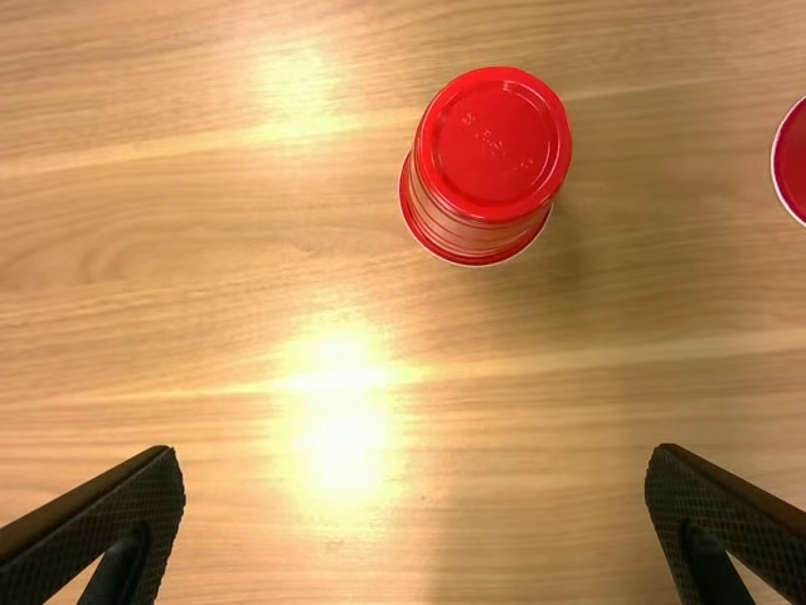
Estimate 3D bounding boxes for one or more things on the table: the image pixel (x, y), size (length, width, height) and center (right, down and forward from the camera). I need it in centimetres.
- red plastic cup: [486, 163]; [7.7, 7.2, 10.9]; [4.0, -5.7, 25.1] cm

